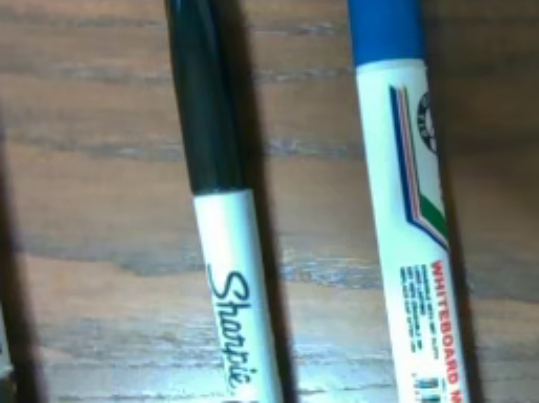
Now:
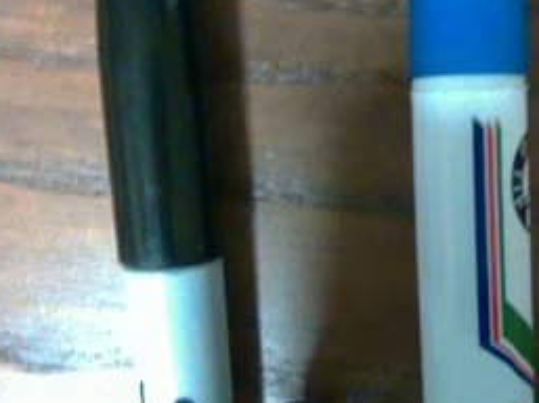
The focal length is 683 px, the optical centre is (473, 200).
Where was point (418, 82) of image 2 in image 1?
[358, 69]
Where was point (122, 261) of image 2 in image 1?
[193, 194]
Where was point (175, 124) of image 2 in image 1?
[219, 108]
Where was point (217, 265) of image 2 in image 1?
[249, 192]
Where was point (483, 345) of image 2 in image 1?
[409, 221]
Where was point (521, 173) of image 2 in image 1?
[424, 116]
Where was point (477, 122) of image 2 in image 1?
[392, 87]
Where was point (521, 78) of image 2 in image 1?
[419, 61]
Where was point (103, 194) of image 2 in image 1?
[179, 159]
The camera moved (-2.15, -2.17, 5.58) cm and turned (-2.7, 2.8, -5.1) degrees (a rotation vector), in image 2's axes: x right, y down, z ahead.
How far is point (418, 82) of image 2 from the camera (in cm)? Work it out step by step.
Same point in image 1: (358, 69)
Lens distortion: small
Corrected for the turn = (358, 69) rotated by (2.7, -2.8, 5.1) degrees = (336, 23)
Parallax in x = 336 − 418 = -82 px
Pixels from centre = 336 − 473 = -137 px
Depth = (focal length × move right − pixels from centre × move ahead) ÷ parallax = (683 × (-2.15) − (-137) × 5.58) ÷ (-82) = (-1468.45 − (-764.46)) ÷ (-82) = -703.99 ÷ (-82) = 8.6 cm
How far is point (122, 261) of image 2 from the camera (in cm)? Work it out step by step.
Same point in image 1: (193, 194)
Lens distortion: small
Corrected for the turn = (193, 194) rotated by (2.7, -2.8, 5.1) degrees = (156, 134)
Parallax in y = 134 − 261 = -127 px
Pixels from centre = 134 − 200 = -66 px
Depth = (focal length × move down − pixels from centre × move ahead) ÷ parallax = (683 × (-2.17) − (-66) × 5.58) ÷ (-127) = (-1482.11 − (-368.28)) ÷ (-127) = -1113.83 ÷ (-127) = 8.8 cm
